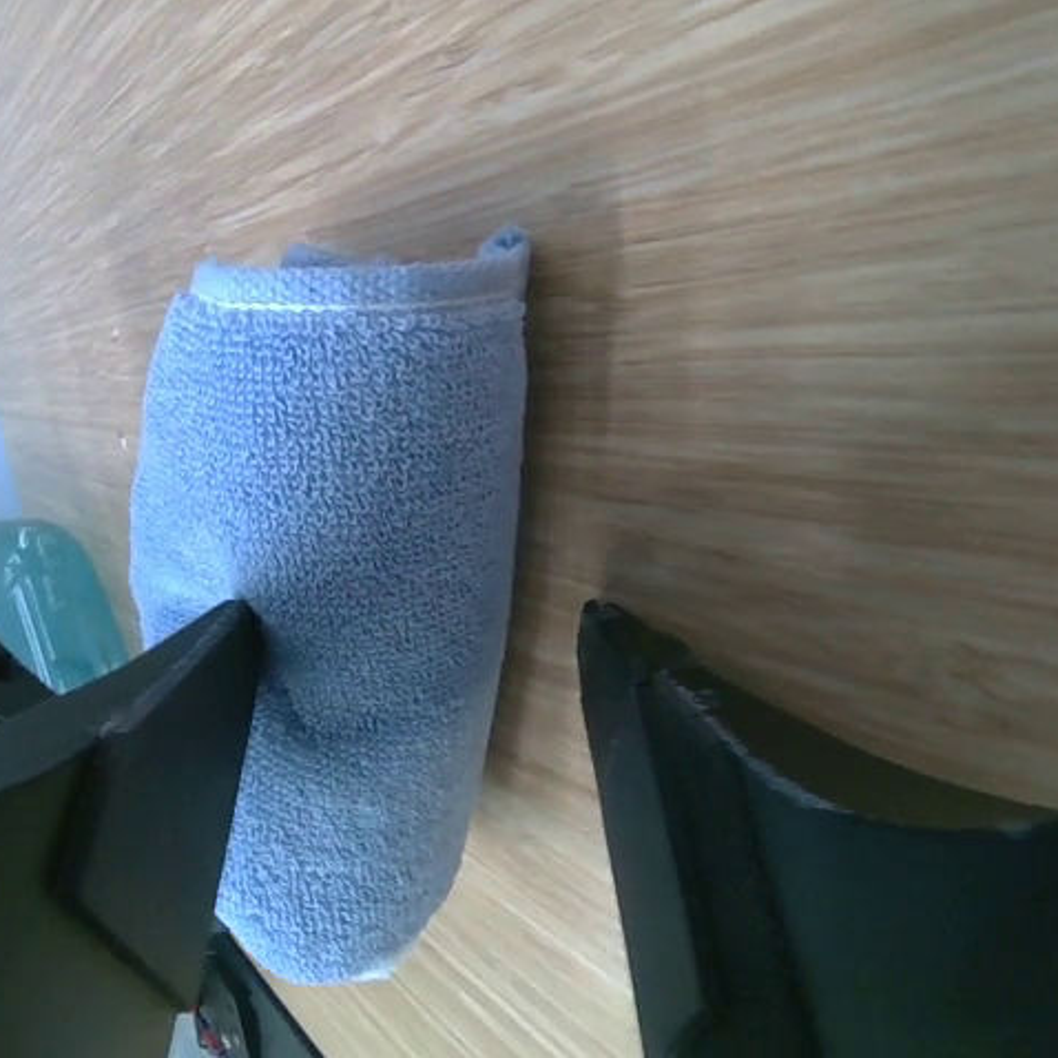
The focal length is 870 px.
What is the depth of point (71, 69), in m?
0.307
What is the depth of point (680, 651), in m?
0.122
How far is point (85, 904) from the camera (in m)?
0.082
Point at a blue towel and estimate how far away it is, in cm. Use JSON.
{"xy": [333, 443], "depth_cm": 12.8}
